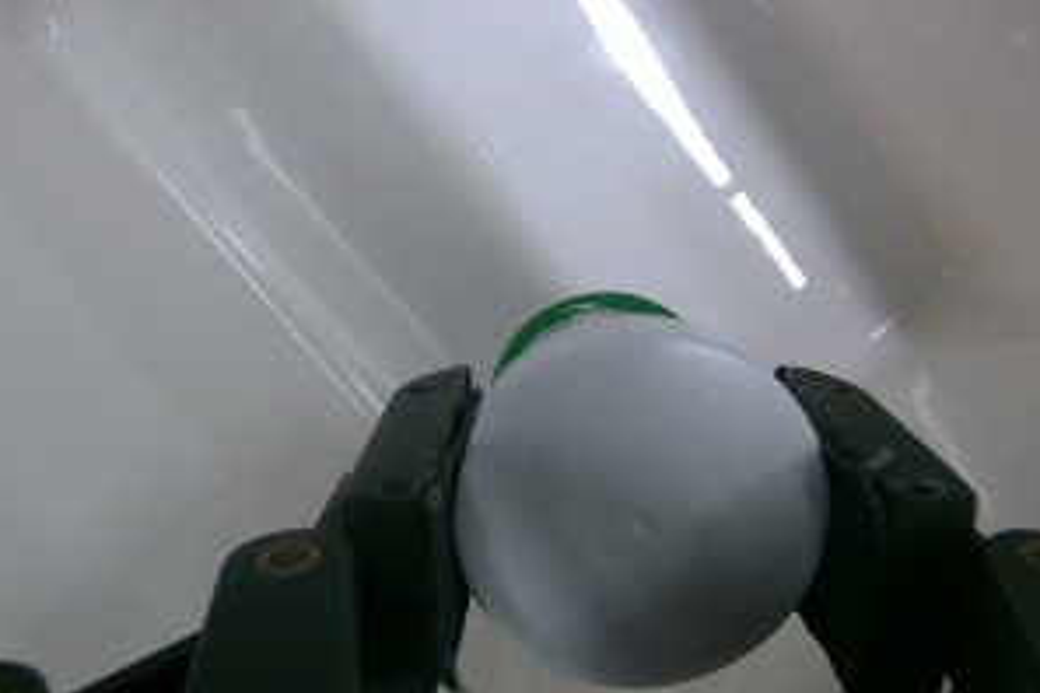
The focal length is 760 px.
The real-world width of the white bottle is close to four centimetres.
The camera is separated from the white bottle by eight centimetres.
